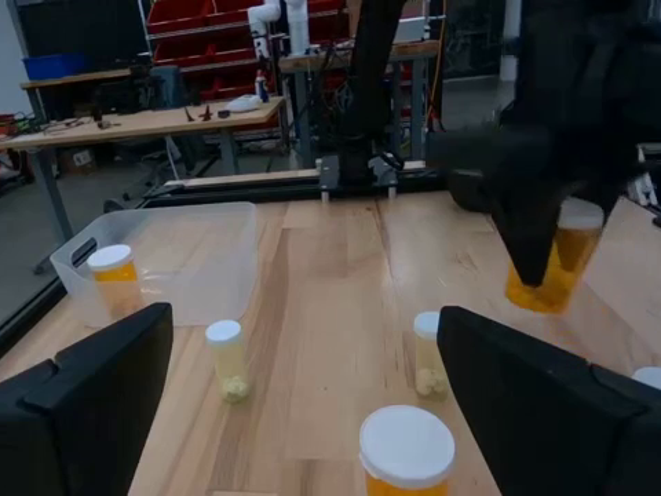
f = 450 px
<question>How far must the arm move sideways so the gripper is aligned with the round white cap seen at (110, 256)?</question>
<answer>7.0 inches left</answer>
<question>How far ahead of the fingertips, along the gripper's axis, is the round white cap seen at (110, 256)?</question>
<answer>12.8 inches</answer>
